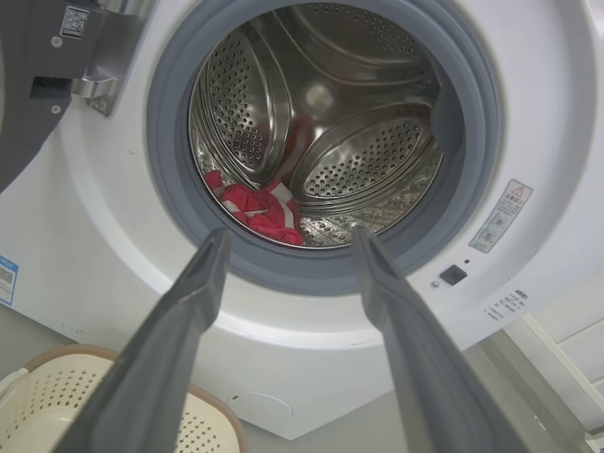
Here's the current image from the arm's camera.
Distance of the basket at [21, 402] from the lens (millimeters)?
360 mm
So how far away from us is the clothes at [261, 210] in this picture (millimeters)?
579 mm
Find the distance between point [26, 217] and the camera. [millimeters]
356 mm
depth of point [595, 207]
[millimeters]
289 mm
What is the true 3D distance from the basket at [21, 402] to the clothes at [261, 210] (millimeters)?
422 mm
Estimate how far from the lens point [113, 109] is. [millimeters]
295 mm
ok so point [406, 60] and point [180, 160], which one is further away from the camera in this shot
point [406, 60]
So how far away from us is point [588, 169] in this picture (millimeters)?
271 mm
